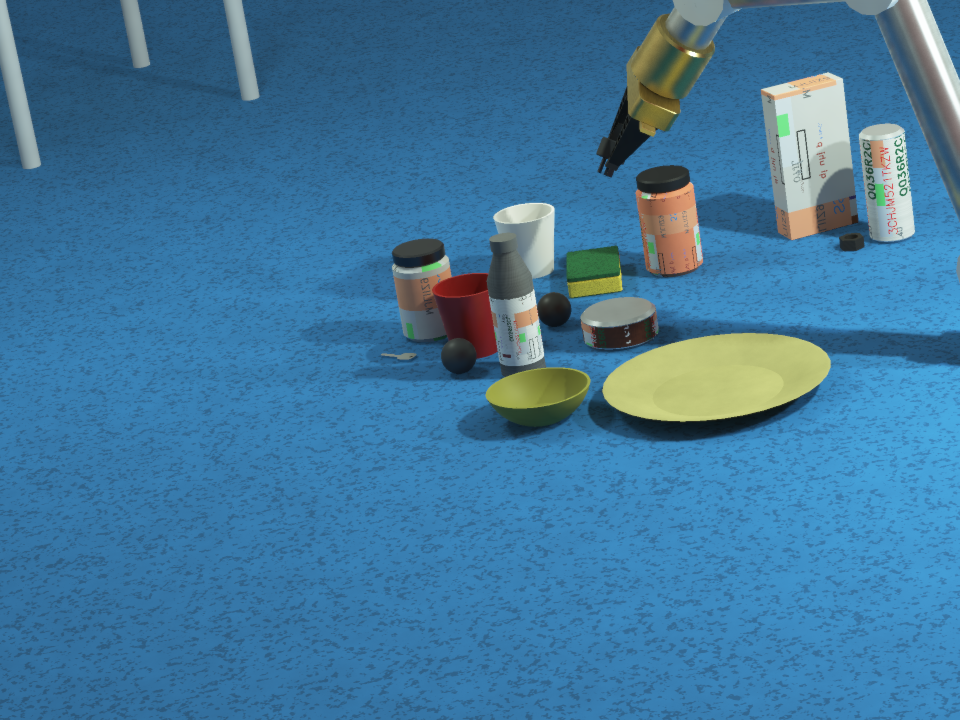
Now find how far the can seen at (886,183) is from the box seen at (810,155). Answer: About 11 centimetres.
Determine whether the box seen at (810,155) is located at a distance greater than 660 centimetres from the camera. Return a boolean. Answer: False
Say the depth of the bottle seen at (513,308). Answer: About 311 centimetres.
How far back from the lens is the can seen at (886,183)? Answer: About 333 centimetres.
The spot at pixel (468,331) closer than 700 centimetres to the lens? Return a boolean. Answer: True
